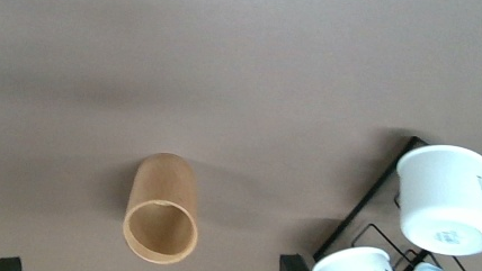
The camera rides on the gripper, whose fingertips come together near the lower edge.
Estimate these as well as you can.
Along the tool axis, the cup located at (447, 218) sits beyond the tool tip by 10.2 in.
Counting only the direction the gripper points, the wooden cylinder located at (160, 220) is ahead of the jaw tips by 14.7 in.
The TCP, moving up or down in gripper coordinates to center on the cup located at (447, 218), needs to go 3.5 in down.
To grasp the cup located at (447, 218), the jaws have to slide right.
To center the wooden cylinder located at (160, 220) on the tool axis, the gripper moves 0.5 in to the left and 5.3 in down.
